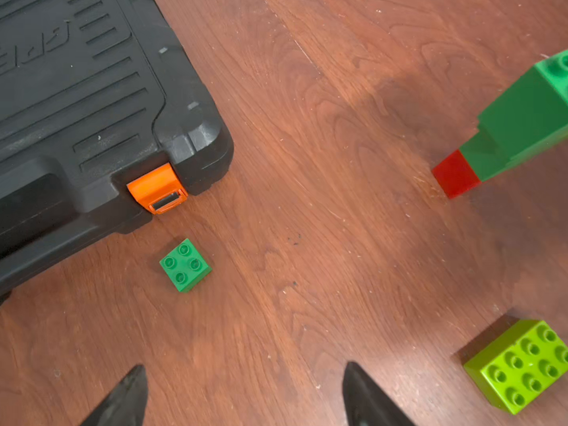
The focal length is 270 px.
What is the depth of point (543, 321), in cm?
22.2
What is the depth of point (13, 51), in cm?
24.3
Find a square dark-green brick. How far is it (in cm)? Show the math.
Location: (185, 265)
Opposite edges: (172, 250), (197, 283)
Size in the image = sqrt((197 - 172)^2 + (283 - 250)^2) = 41 px
True size ≈ 3.6 cm
Distance from the camera = focal length * true size / size in the image = 270 * 3.6 / 41 = 23.7 cm
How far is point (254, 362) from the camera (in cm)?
22.9
